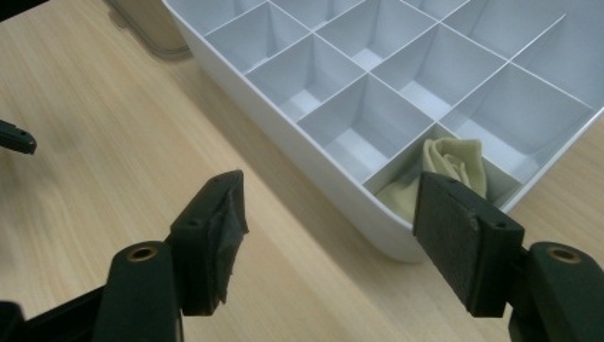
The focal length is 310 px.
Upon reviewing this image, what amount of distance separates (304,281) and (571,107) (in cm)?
21.0

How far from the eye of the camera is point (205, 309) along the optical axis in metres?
0.07

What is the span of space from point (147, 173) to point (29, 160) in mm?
118

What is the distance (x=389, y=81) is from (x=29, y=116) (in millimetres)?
346

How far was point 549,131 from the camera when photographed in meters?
0.22

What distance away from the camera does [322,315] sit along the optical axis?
20.0cm

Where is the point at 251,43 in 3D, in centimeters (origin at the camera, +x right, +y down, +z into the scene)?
(-4.7, -12.1, 29.3)

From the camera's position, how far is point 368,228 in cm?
19.3

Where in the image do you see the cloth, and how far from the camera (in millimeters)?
(450, 166), 185 millimeters

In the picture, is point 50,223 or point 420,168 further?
point 50,223

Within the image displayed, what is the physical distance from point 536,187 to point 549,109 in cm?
5.8

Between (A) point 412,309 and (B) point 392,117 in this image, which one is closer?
(A) point 412,309

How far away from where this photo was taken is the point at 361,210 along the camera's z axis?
17.9cm

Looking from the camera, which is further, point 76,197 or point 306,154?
point 76,197

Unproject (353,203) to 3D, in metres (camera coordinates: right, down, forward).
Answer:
(0.030, 0.019, 0.179)

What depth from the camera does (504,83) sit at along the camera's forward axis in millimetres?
225

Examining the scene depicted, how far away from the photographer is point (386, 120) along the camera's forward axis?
0.24 meters

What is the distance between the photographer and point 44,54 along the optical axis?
0.35m
